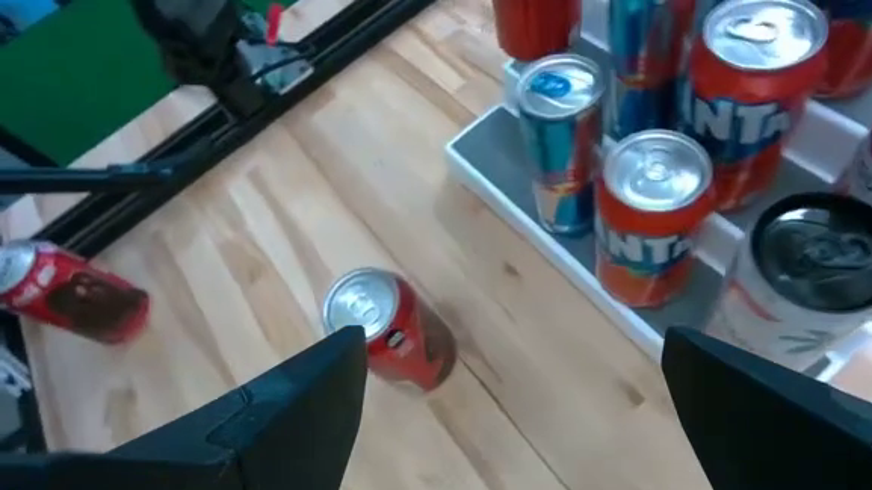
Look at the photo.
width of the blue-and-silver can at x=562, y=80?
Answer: 46 mm.
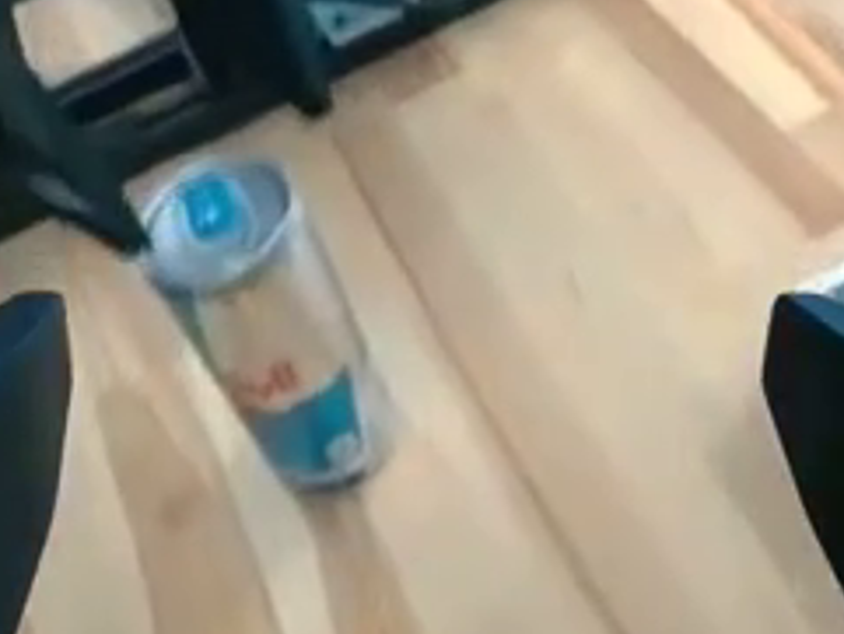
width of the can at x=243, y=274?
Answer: 48 mm.
